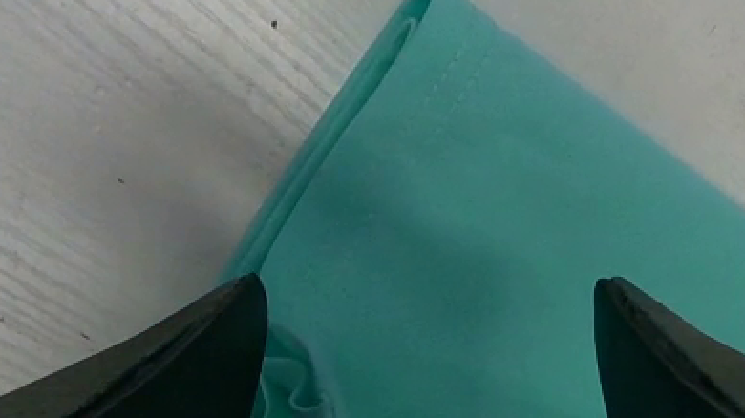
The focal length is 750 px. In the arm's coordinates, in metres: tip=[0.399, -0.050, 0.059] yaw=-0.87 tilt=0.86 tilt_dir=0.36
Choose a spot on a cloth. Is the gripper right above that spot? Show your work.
Cloth: at (432, 243)
Going straight down, the gripper lands at: (381, 261)
Error right in the picture ≈ 0.013 m
Error up in the picture ≈ 0.005 m
Picture right, in the arm's axes = (cos(yaw), sin(yaw)) = (cos(-0.87), sin(-0.87)) = (0.645, -0.764)
Picture up, in the arm's axes = (-sin(yaw), cos(yaw)) = (0.764, 0.645)
Move = error right · picture right + error up · picture up = 0.013 · (0.645, -0.764) + 0.005 · (0.764, 0.645) = (0.012, -0.007) m
Target = tip + move = (0.399, -0.050) + (0.012, -0.007) = (0.411, -0.057) m
Distance to move = √(0.012² + (-0.007)²) = 0.014 m
Lined up (within 0.02 m)? 0.014 < 0.02, so yes
